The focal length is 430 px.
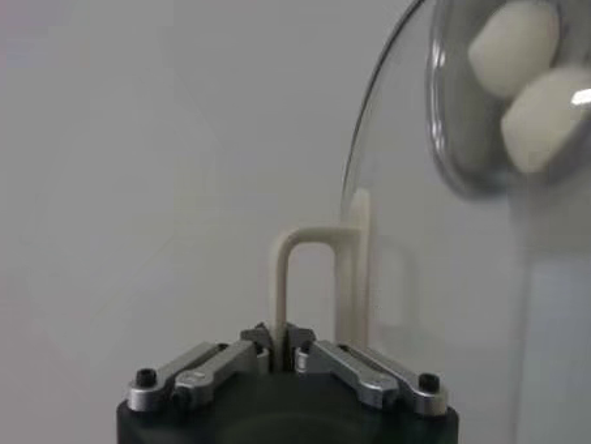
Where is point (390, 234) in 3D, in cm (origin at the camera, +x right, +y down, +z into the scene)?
(12.8, 1.7, 59.7)

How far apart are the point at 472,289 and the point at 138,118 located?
1.688ft

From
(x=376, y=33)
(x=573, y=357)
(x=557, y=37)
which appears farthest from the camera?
(x=376, y=33)

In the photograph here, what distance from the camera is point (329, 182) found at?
59.1cm

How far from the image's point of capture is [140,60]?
57.3cm

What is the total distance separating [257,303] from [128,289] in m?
0.185

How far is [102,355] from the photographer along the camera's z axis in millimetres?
594

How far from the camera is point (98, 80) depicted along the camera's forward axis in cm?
57.5

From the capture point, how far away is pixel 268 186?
23.15 inches

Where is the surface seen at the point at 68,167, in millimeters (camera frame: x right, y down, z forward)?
(-321, -77, 581)

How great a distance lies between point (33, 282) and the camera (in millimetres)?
586

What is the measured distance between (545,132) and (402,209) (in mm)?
310

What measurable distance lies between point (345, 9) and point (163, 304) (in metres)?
0.470

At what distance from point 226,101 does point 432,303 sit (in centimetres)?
39.3

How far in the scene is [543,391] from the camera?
566 mm

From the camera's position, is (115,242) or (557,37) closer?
(557,37)

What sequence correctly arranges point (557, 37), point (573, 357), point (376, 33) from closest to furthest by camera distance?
1. point (557, 37)
2. point (573, 357)
3. point (376, 33)

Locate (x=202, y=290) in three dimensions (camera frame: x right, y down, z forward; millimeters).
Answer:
(-131, 96, 593)

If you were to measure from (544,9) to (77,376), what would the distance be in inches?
26.95

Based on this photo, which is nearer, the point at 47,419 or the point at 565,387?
the point at 565,387

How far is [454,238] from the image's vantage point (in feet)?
1.954

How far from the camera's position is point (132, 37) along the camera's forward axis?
571 millimetres
